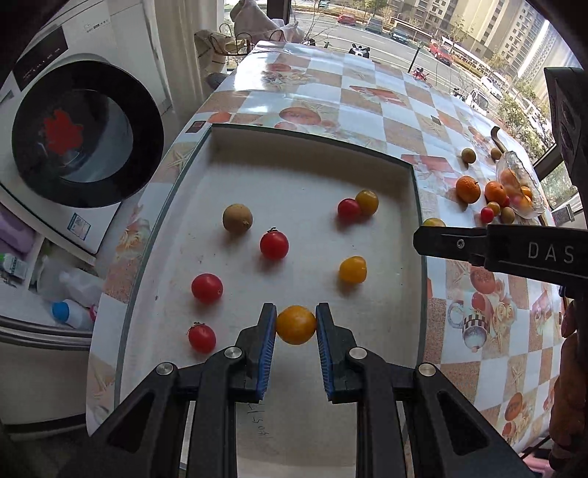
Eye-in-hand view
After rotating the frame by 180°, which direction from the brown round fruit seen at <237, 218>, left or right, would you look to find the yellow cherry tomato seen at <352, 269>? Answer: Left.
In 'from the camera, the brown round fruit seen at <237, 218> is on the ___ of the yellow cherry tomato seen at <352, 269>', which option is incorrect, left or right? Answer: Right.
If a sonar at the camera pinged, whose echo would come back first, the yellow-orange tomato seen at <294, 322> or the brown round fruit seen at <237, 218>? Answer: The yellow-orange tomato.
